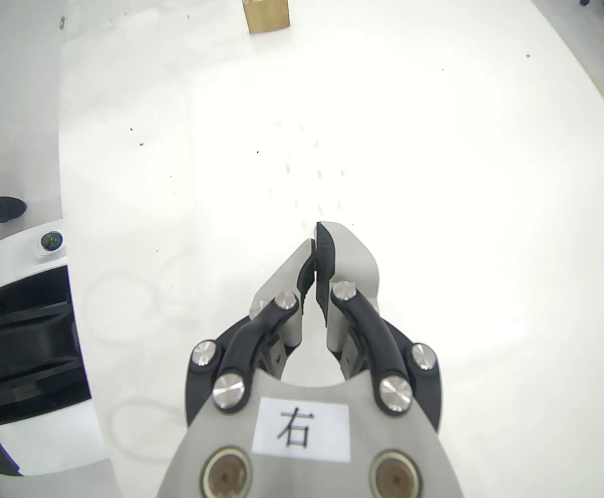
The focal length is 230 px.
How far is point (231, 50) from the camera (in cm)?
22.9
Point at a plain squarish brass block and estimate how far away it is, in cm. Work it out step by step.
Pixel: (267, 16)
Edge pixels: (245, 17), (289, 13)
Apparent size = sqrt((289 - 245)^2 + (17 - 13)^2) = 44 px
True size ≈ 4.5 cm
Distance = focal length * true size / apparent size = 230 * 4.5 / 44 = 23.5 cm
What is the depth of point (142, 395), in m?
0.165
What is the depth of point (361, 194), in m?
0.190
